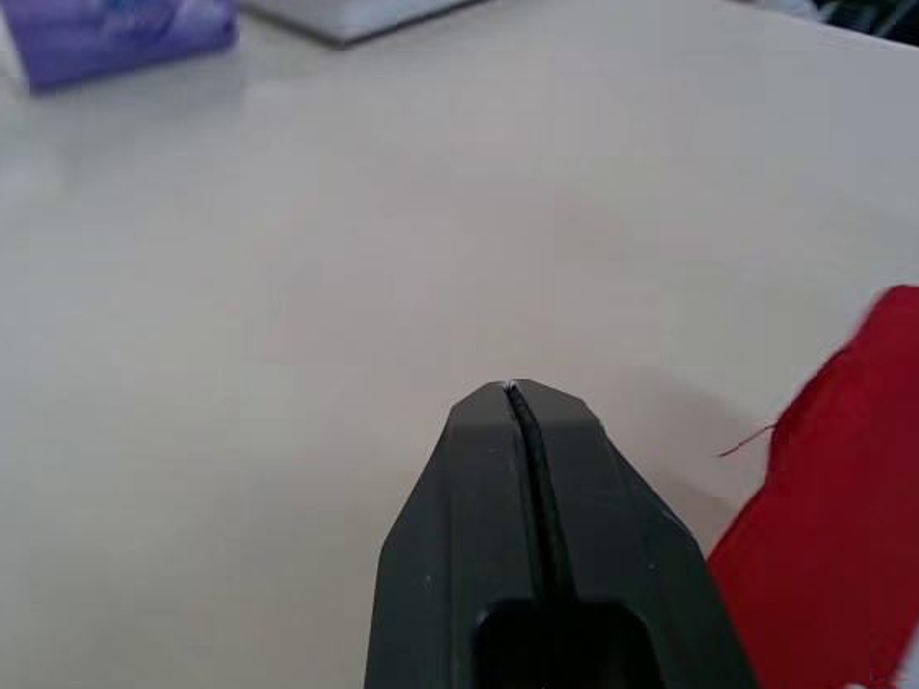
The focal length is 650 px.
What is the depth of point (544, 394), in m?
0.086
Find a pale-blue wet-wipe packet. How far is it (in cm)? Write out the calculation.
Pixel: (86, 10)
Edges: (2, 18), (235, 18)
Apparent size = 235 - 2 = 233 px
Real size ≈ 11.7 cm
Distance = focal length · real size / apparent size = 650 · 11.7 / 233 = 32.6 cm
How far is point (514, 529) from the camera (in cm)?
6.3
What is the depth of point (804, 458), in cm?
10.9
